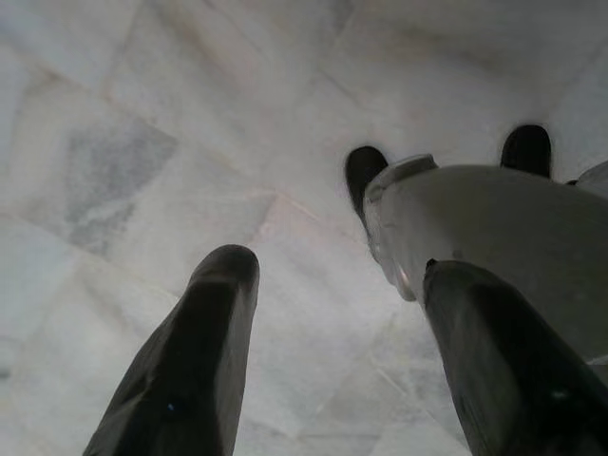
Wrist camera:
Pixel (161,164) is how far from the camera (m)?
0.616
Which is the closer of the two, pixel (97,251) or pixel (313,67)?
pixel (313,67)
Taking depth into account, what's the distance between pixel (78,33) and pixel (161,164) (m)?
0.225
